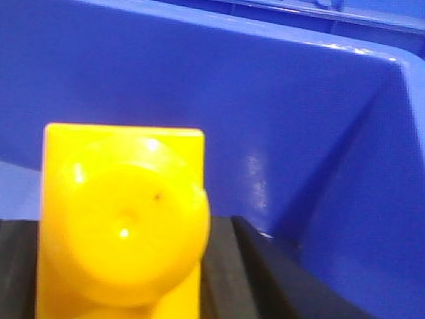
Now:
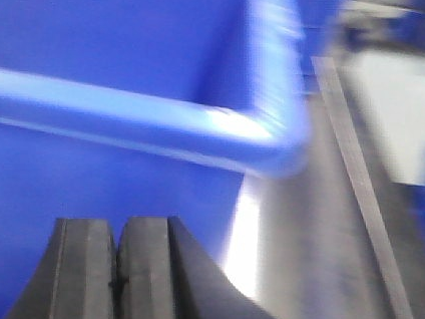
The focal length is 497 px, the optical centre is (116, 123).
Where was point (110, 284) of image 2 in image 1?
on the gripper
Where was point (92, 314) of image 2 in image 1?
moved
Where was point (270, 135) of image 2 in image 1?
out of view
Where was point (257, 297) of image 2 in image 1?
out of view
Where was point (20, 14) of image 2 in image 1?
[53, 112]
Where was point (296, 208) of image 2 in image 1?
out of view
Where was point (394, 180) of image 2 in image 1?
out of view
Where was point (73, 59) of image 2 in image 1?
hidden
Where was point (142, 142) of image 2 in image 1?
out of view
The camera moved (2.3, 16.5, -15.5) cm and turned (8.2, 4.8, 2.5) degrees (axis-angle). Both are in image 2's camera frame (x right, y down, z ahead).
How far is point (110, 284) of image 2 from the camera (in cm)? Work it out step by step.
Same point in image 1: it moves with the camera, so can't triangulate
Estimated depth ~ 9.0 cm
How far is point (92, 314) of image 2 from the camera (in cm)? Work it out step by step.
Same point in image 1: it moved, so can't triangulate
Estimated depth ~ 8.2 cm
